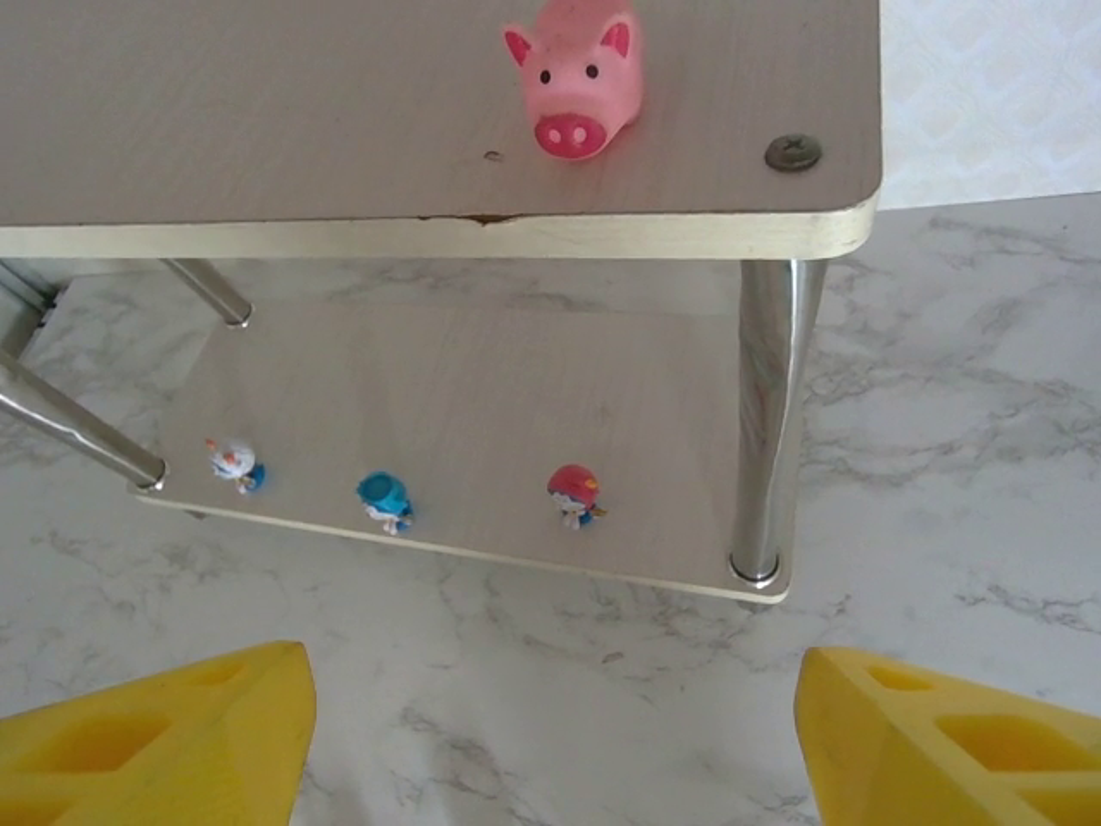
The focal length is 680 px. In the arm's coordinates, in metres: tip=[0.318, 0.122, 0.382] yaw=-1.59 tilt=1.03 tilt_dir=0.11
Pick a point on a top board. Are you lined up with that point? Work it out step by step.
Top board: pixel (174, 128)
Where the gripper would land if lowered straight down: (692, 823)
Offset right in the image ≈ -0.139 m
Offset up in the image ≈ 0.193 m
Image right, in the arm's axes = (cos(yaw), sin(yaw)) = (cos(-1.59), sin(-1.59)) = (-0.019, -1.000)
Image up, in the arm's axes = (-sin(yaw), cos(yaw)) = (1.000, -0.019)
Move = offset right × image right + offset up × image up = -0.139 × (-0.019, -1.000) + 0.193 × (1.000, -0.019) = (0.196, 0.135) m
New position = tip + move = (0.318, 0.122) + (0.196, 0.135) = (0.514, 0.257) m
Length of the move = √(0.196² + 0.135²) = 0.238 m
Lined up (within 0.02 m)? 0.238 ≥ 0.02, so no
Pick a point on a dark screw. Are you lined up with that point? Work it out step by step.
Dark screw: pixel (793, 154)
Where the gripper would land if lowered straight down: (692, 823)
Offset right in the image ≈ 0.055 m
Offset up in the image ≈ 0.117 m
Image right, in the arm's axes = (cos(yaw), sin(yaw)) = (cos(-1.59), sin(-1.59)) = (-0.019, -1.000)
Image up, in the arm's axes = (-sin(yaw), cos(yaw)) = (1.000, -0.019)
Move = offset right × image right + offset up × image up = 0.055 × (-0.019, -1.000) + 0.117 × (1.000, -0.019) = (0.116, -0.057) m
New position = tip + move = (0.318, 0.122) + (0.116, -0.057) = (0.434, 0.065) m
Length of the move = √(0.116² + (-0.057)²) = 0.129 m
Lined up (within 0.02 m)? 0.129 ≥ 0.02, so no
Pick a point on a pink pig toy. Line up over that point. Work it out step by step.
Pink pig toy: pixel (578, 64)
Where the gripper would land if lowered straight down: (692, 823)
Offset right in the image ≈ 0.008 m (measured parallel to the ground, though from here the point appears left of the landing spot)
Offset up in the image ≈ 0.135 m
Image right, in the arm's axes = (cos(yaw), sin(yaw)) = (cos(-1.59), sin(-1.59)) = (-0.019, -1.000)
Image up, in the arm's axes = (-sin(yaw), cos(yaw)) = (1.000, -0.019)
Move = offset right × image right + offset up × image up = 0.008 × (-0.019, -1.000) + 0.135 × (1.000, -0.019) = (0.135, -0.011) m
New position = tip + move = (0.318, 0.122) + (0.135, -0.011) = (0.453, 0.111) m
Length of the move = √(0.135² + (-0.011)²) = 0.135 m
Lined up already (within 0.02 m)? 0.135 ≥ 0.02, so no
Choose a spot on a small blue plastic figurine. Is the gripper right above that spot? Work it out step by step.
Small blue plastic figurine: pixel (384, 498)
Where the gripper would land if lowered straight down: (692, 823)
Offset right in the image ≈ -0.165 m
Offset up in the image ≈ 0.172 m
Image right, in the arm's axes = (cos(yaw), sin(yaw)) = (cos(-1.59), sin(-1.59)) = (-0.019, -1.000)
Image up, in the arm's axes = (-sin(yaw), cos(yaw)) = (1.000, -0.019)
Move = offset right × image right + offset up × image up = -0.165 × (-0.019, -1.000) + 0.172 × (1.000, -0.019) = (0.175, 0.162) m
New position = tip + move = (0.318, 0.122) + (0.175, 0.162) = (0.493, 0.284) m
Length of the move = √(0.175² + 0.162²) = 0.238 m
Lined up (within 0.02 m)? 0.238 ≥ 0.02, so no
